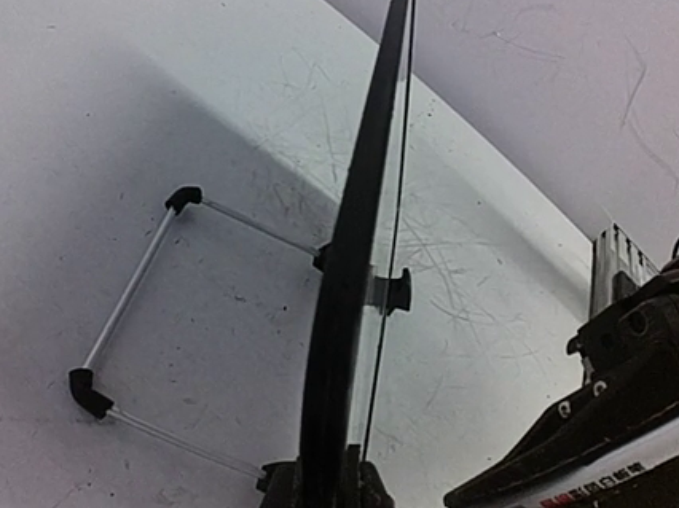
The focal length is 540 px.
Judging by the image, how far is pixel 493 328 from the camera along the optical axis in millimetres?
444

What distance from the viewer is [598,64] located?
0.591m

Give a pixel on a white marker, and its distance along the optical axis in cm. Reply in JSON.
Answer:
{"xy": [584, 470], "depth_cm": 13.4}

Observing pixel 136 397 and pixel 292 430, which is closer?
pixel 136 397

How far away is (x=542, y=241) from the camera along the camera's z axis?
602 mm

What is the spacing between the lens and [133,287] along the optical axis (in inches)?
11.11

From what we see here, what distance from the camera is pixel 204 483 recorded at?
0.790 feet

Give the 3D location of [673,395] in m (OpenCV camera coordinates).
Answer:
(0.102, 0.046, 0.142)

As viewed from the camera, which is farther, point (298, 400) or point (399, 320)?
point (399, 320)

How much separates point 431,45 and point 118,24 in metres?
0.411

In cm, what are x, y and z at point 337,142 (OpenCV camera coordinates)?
(-0.2, -10.1, 48.5)

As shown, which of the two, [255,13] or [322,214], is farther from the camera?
[255,13]

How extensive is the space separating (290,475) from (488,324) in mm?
384

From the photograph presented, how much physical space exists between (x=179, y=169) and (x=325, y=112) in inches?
7.72

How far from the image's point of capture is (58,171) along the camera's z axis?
294 millimetres

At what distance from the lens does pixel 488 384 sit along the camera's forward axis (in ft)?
1.308

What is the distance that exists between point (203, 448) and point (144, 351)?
58mm

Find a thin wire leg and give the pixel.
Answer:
(129, 289)

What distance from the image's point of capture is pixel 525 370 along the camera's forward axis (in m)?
0.434
